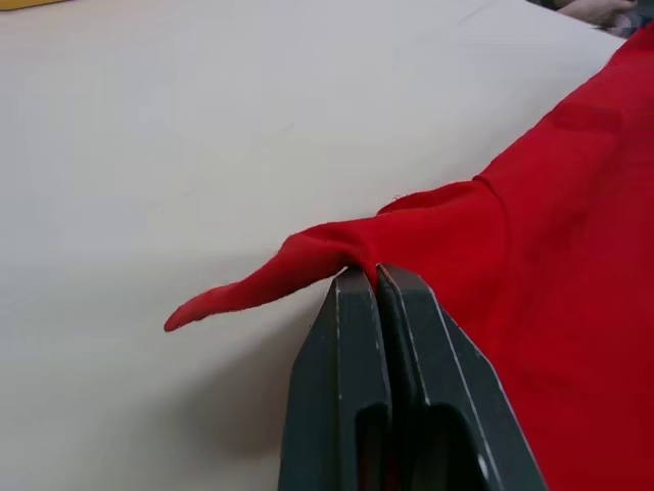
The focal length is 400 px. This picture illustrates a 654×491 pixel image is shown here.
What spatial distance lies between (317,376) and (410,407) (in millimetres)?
14

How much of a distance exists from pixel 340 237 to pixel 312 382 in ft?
0.131

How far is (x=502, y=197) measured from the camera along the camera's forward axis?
154mm

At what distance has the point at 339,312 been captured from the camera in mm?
67

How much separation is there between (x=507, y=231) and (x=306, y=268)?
0.298 ft

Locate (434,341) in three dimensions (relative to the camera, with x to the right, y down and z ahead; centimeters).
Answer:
(1.7, 1.5, 6.3)

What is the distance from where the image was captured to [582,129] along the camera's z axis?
22.7 cm

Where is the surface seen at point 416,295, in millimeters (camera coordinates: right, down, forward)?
(16, 9, 71)

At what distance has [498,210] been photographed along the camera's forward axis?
149 mm

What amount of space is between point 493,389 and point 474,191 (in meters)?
0.107

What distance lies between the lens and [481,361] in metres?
0.061

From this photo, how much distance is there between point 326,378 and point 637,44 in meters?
0.382

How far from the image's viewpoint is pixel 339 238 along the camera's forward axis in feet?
0.301

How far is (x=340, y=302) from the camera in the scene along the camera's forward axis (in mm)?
70

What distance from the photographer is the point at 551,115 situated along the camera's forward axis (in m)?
0.235

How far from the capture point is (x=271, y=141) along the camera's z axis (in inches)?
10.09

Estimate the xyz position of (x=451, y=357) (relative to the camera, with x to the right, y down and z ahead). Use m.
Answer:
(0.019, 0.017, 0.061)
